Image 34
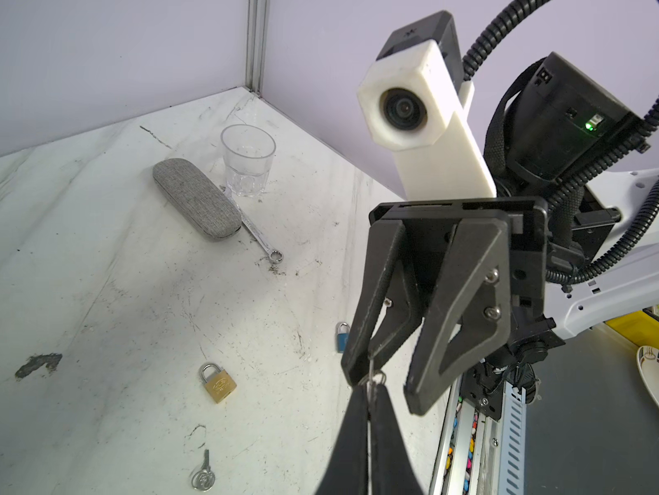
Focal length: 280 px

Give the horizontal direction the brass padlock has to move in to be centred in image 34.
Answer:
right
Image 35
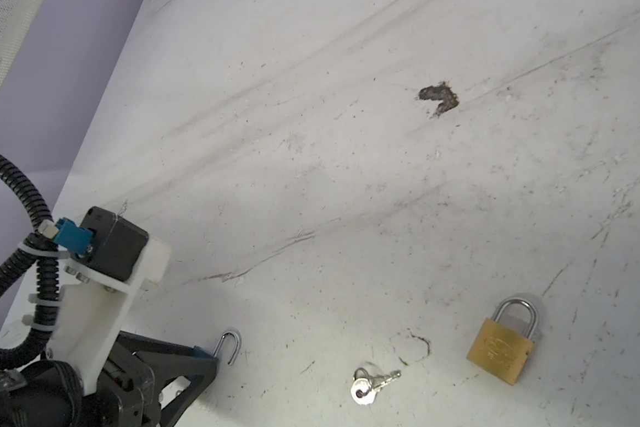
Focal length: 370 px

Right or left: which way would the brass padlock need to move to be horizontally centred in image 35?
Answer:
left
